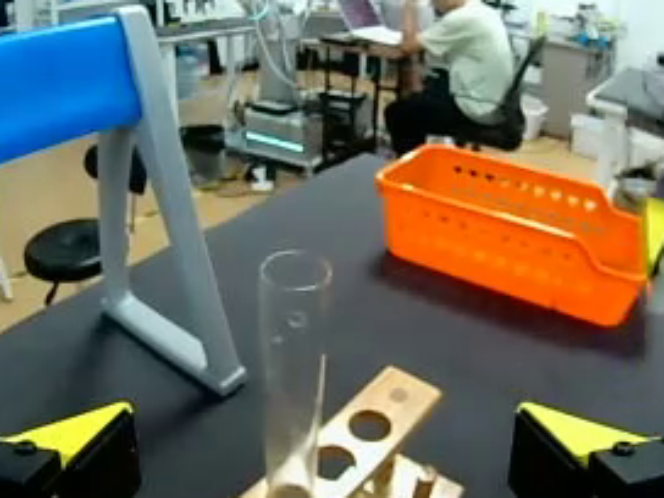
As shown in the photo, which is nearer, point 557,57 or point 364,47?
point 364,47

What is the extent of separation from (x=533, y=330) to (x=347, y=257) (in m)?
0.209

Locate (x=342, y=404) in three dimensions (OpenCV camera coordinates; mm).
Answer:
(9, 115, 374)

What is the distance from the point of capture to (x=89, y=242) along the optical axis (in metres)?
1.341

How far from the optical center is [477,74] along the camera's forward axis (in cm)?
220.4

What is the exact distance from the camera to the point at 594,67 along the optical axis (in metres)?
3.389

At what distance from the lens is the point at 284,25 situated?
2.817 m

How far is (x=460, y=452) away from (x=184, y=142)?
8.323 feet

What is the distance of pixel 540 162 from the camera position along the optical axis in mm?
3176

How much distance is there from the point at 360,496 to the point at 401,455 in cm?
5.5

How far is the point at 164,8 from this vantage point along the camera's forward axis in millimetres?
4604

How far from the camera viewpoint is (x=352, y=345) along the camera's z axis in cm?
43.2

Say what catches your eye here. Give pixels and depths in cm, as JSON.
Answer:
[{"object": "upright test tube", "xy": [291, 372], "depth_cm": 15.4}]

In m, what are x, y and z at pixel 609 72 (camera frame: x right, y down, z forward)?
(2.386, -1.483, 3.804)

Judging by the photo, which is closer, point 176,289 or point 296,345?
point 296,345

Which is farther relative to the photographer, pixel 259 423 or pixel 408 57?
pixel 408 57

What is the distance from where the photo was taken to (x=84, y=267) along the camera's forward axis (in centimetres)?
124.6

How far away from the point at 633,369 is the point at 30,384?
0.514 metres
